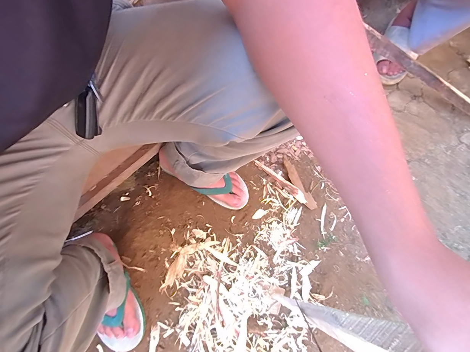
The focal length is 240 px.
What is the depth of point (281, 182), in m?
0.69
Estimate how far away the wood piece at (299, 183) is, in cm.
68.2
